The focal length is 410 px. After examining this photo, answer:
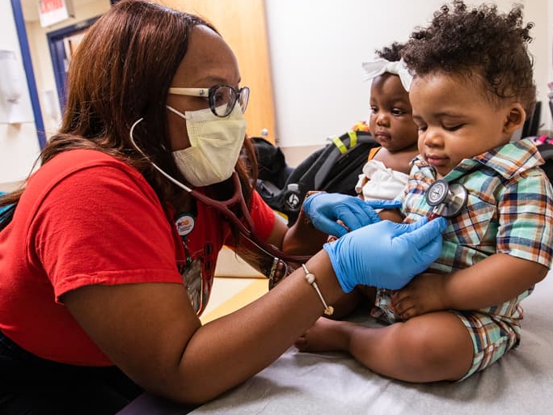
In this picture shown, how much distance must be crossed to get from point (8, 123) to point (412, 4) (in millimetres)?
3063

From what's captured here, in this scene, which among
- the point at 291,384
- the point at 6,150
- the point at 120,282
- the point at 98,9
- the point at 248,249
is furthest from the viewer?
the point at 98,9

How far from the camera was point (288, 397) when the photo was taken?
696mm

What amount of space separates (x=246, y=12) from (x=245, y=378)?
3.47 metres

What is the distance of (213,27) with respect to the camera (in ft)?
3.05

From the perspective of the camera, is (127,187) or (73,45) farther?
(73,45)

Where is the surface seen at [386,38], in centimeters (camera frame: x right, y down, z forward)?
(89, -137, 324)

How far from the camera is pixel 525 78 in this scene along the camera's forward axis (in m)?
0.82

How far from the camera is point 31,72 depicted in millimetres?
2898

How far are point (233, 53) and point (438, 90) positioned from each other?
1.52 ft

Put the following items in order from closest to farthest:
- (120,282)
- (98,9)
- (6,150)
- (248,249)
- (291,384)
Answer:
(120,282)
(291,384)
(248,249)
(6,150)
(98,9)

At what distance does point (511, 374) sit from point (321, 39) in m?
3.26

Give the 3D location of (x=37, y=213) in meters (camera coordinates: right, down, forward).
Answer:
(-0.38, 0.01, 0.65)

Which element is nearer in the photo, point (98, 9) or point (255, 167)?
point (255, 167)

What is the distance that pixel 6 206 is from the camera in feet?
3.07

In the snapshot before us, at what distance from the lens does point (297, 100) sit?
3.68 metres

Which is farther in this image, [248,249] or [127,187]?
[248,249]

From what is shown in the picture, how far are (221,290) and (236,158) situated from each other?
1.30 meters

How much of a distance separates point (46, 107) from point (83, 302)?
5809mm

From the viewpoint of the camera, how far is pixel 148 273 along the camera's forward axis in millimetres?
643

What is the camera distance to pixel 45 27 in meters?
5.44

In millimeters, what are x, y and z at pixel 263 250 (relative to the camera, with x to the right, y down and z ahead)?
(-33, 106, 1015)

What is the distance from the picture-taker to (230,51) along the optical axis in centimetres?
91
